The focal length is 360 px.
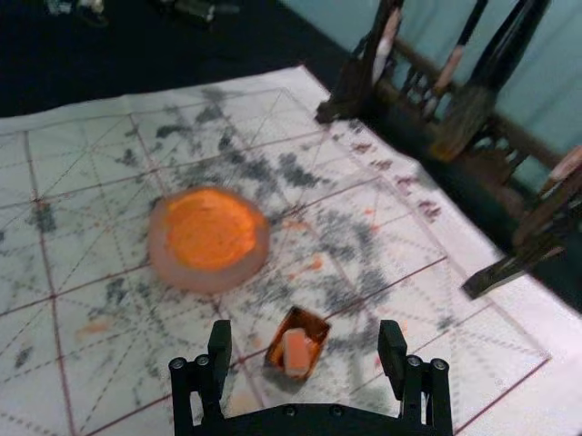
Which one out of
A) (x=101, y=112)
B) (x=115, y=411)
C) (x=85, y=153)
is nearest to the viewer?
(x=115, y=411)

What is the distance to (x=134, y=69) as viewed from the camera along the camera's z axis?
1.505ft

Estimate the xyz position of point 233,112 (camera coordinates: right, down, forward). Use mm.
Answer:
(-65, -125, 422)

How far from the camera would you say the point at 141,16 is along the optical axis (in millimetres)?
566

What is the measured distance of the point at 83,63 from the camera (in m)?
0.453

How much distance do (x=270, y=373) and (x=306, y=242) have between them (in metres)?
0.110

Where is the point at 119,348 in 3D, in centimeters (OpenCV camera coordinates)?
(-10.9, 8.4, 22.9)

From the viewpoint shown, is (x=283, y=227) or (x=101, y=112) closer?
(x=283, y=227)

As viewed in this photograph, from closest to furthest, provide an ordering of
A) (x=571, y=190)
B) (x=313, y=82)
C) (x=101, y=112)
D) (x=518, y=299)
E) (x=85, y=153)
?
(x=571, y=190) → (x=518, y=299) → (x=85, y=153) → (x=101, y=112) → (x=313, y=82)

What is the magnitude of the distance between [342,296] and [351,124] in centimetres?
23.8

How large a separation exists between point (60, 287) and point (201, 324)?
10.5cm

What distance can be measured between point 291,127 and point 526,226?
256mm

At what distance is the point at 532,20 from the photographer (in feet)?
0.732

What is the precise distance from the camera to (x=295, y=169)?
367mm

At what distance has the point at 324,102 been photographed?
419mm

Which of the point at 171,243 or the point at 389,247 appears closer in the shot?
the point at 171,243

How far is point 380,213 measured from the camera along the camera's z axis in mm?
328

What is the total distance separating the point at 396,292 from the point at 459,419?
9.2cm

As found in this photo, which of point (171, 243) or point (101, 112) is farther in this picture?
point (101, 112)

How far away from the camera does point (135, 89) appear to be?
16.90 inches

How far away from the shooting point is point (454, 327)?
0.266 meters

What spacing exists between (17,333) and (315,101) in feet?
1.260

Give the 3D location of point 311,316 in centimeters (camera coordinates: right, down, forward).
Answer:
(1.4, 5.9, 21.3)
